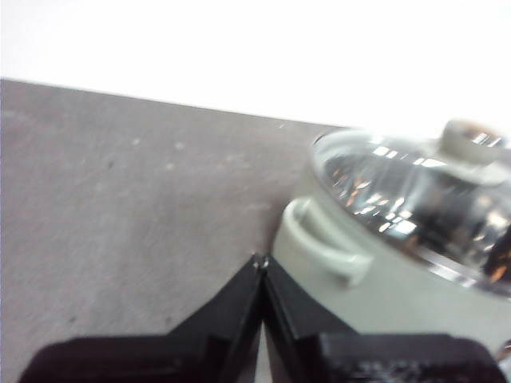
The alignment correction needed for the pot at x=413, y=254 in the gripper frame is 0.090 meters to the right and 0.039 meters down.
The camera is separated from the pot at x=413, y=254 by 0.215 meters.
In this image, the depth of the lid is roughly 0.396 meters.
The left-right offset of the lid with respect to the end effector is 0.187 meters to the right.
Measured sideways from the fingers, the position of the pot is 0.090 meters to the right.
